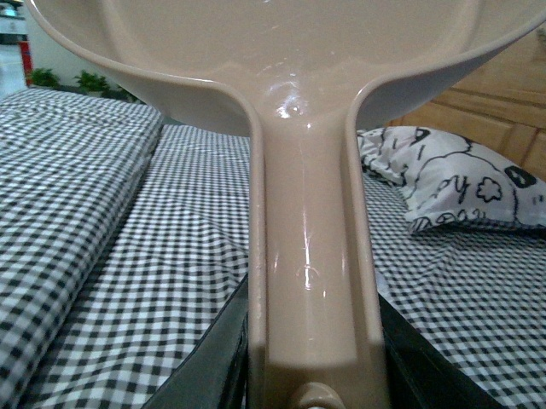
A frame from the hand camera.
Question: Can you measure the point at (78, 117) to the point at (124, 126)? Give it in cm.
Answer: 14.7

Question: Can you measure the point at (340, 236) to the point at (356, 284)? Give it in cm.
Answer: 1.5

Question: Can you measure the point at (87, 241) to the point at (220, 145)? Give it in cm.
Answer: 82.4

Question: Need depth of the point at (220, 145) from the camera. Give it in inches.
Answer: 49.6

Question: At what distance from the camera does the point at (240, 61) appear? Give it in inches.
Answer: 6.5

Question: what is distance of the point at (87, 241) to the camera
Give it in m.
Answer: 0.490

